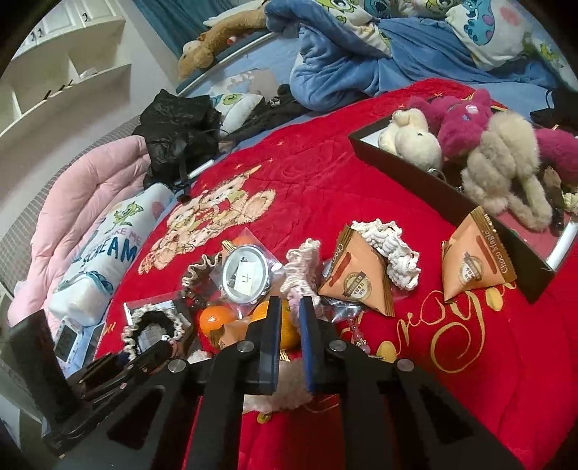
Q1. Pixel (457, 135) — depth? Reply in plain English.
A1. Maybe 12.6 cm.

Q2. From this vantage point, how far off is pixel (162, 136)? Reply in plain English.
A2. It's about 82.4 cm away.

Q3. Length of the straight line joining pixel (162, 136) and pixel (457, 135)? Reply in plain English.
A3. Estimated: 108.8 cm.

